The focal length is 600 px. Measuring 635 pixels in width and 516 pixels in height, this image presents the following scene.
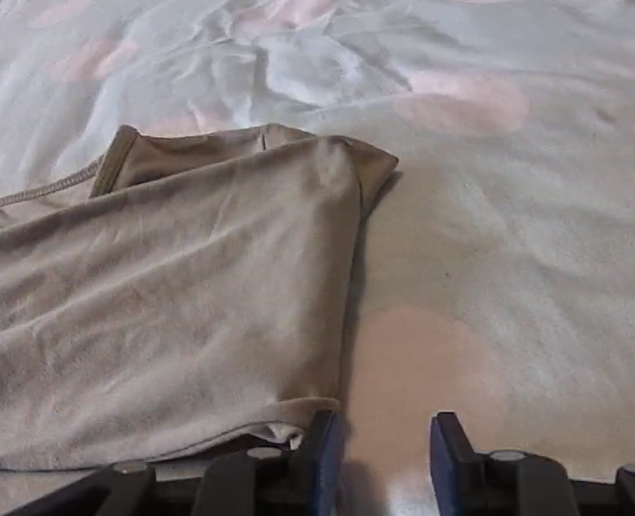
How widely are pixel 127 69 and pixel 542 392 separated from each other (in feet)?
1.151

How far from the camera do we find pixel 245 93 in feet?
1.143

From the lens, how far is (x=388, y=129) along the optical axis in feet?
0.986

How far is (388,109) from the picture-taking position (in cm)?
31.4

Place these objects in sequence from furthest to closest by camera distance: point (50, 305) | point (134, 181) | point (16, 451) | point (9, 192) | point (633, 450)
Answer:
point (9, 192)
point (134, 181)
point (50, 305)
point (16, 451)
point (633, 450)

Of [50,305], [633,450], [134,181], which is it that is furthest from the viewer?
[134,181]

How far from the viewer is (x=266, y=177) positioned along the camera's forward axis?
10.04 inches

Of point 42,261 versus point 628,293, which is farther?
point 42,261

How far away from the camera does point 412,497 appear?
167mm

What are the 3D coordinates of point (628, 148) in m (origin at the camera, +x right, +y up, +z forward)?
(0.149, 0.055, 0.267)

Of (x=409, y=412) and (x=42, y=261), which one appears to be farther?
(x=42, y=261)

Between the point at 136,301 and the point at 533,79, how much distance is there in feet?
0.793

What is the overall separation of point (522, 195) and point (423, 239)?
5.1 centimetres

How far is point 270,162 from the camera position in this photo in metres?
0.260

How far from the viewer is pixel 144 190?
263mm

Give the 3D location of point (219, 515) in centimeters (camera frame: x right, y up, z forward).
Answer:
(-1.4, -3.5, 7.8)

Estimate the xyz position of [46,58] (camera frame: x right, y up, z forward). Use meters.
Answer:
(-0.230, 0.166, 0.460)

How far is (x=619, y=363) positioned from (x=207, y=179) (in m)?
0.180

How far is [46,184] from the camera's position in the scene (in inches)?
12.45

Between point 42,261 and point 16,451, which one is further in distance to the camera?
point 42,261

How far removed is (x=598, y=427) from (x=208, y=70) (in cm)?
31.2

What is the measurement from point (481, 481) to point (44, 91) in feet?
1.377

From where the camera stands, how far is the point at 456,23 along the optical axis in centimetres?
38.6
